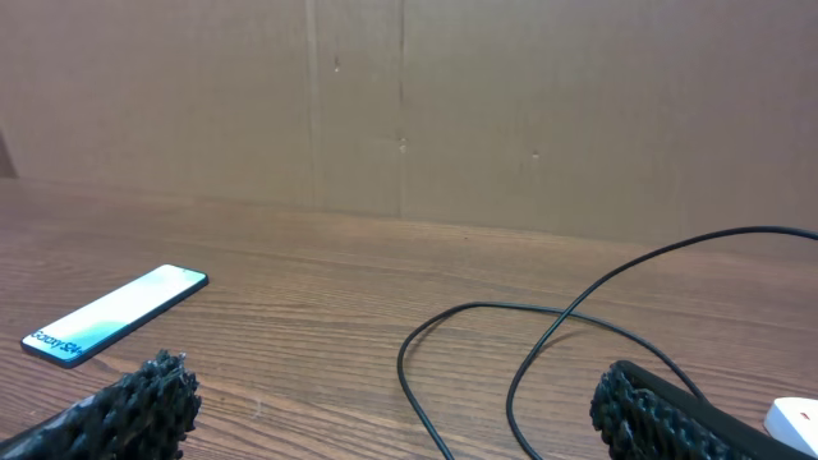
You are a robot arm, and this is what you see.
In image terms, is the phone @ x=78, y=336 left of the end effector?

yes

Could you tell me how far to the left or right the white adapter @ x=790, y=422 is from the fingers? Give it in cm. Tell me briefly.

25.6 centimeters right, more or less.

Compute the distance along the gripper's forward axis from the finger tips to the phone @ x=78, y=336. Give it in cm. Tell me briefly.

That'd be 23.0 centimeters.

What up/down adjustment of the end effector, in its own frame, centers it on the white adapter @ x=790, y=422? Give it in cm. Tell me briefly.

It's 16.1 centimeters down in the gripper's frame.

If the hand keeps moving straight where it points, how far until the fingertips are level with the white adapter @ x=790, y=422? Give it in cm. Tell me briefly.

That'd be 12.6 centimeters.

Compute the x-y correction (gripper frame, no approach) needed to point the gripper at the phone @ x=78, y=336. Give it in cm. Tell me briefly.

Move 30.4 centimeters left and 17.8 centimeters down.

